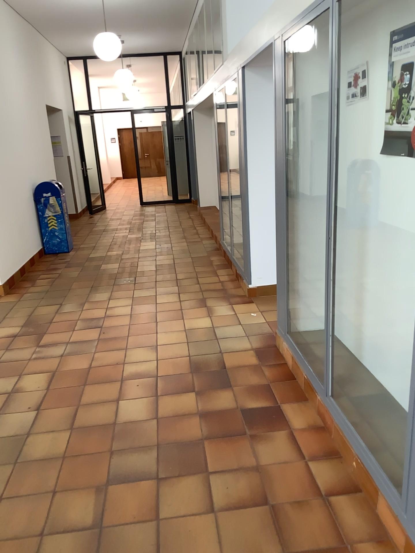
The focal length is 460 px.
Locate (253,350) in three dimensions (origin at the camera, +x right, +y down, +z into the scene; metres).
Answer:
(0.36, 0.61, 3.53)

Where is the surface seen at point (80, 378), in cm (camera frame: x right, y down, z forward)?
(-89, 76, 324)

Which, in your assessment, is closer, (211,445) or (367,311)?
(211,445)

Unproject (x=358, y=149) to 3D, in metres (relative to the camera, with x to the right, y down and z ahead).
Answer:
(0.92, -0.73, 2.77)

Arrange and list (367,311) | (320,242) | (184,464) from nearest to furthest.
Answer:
(184,464) → (367,311) → (320,242)

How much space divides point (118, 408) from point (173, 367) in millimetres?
588

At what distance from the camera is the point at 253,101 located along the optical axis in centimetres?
416

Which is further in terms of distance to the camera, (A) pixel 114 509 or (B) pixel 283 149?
(B) pixel 283 149

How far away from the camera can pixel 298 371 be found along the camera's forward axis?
2871 mm

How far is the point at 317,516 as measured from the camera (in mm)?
1969

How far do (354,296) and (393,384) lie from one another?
67 cm

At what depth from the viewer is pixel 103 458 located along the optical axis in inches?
94.9

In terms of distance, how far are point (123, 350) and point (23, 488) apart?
1502mm

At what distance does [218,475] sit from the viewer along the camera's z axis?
2.23 m

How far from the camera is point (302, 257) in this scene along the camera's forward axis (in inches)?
133

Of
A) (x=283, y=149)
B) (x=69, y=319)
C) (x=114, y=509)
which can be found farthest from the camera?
(x=69, y=319)

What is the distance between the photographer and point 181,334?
387 centimetres

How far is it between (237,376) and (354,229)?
125 cm

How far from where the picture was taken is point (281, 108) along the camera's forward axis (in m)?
2.96

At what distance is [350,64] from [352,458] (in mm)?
2181

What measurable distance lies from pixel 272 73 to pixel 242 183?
1576mm

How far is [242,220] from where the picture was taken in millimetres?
4586

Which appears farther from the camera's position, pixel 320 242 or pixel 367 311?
pixel 320 242
